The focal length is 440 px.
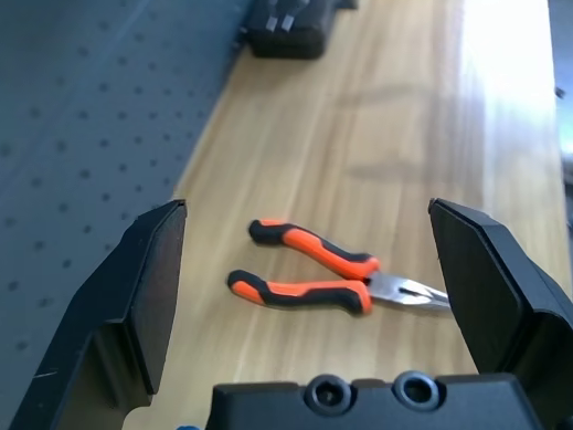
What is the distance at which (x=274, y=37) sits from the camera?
41.3 centimetres

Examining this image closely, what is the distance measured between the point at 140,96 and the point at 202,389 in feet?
0.639

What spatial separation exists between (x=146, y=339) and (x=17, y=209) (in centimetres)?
15.5

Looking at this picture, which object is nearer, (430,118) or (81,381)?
(81,381)

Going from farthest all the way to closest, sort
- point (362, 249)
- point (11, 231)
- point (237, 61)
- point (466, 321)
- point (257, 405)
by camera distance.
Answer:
point (237, 61) > point (362, 249) > point (11, 231) > point (466, 321) > point (257, 405)

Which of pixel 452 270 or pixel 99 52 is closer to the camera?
pixel 452 270

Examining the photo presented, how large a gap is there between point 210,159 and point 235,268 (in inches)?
4.11

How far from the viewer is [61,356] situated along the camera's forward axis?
0.073 meters

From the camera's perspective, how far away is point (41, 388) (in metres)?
0.068

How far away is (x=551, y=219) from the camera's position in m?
0.288

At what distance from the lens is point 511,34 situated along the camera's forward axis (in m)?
0.390

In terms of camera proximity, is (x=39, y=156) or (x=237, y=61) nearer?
(x=39, y=156)

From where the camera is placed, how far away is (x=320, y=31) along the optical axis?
15.78 inches

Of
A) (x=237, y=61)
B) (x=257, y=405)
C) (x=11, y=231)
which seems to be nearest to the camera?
(x=257, y=405)

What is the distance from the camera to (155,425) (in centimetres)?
26.3

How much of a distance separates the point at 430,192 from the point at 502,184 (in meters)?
0.052

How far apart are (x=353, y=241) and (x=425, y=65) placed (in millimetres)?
191

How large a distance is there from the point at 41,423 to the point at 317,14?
0.412 meters

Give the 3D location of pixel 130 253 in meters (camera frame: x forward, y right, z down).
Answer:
(0.096, -0.034, 0.008)

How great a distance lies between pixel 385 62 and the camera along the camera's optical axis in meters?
0.398

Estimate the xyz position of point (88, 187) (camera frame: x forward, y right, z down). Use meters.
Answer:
(0.249, -0.112, -0.016)

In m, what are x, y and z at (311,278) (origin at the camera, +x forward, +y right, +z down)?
(0.293, 0.017, 0.042)

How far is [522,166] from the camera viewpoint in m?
0.313
